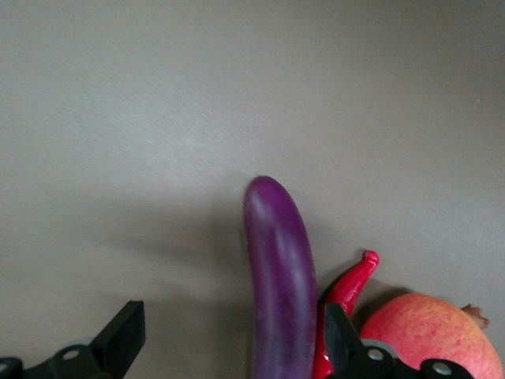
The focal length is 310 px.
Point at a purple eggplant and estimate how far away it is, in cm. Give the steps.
Pixel: (285, 290)
Endpoints: (252, 279), (315, 275)
Size in pixels = sqrt((315 - 252)^2 + (279 - 275)^2) = 63 px
Actual size: about 3.9 cm
Distance from the camera = focal length * actual size / size in pixels = 310 * 3.9 / 63 = 19.2 cm
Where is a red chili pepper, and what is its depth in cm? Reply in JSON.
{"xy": [346, 291], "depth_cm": 21.2}
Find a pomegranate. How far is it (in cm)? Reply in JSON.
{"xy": [423, 327], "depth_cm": 18.3}
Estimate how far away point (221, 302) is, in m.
0.212
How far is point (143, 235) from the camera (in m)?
0.201
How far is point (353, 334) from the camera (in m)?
0.118
